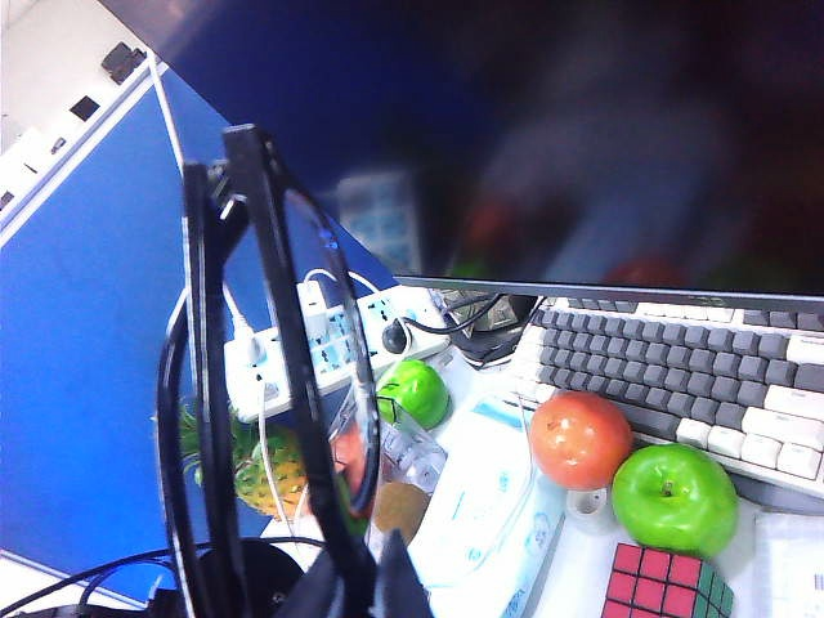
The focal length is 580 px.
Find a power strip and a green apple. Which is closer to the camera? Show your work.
Power strip: at (255, 385), depth ≈ 66.6 cm
Green apple: at (674, 495), depth ≈ 39.5 cm
Compare the depths: 39.5 < 66.6
Closer: green apple
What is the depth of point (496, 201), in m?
0.344
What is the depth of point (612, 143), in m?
0.253
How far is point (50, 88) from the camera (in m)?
5.415
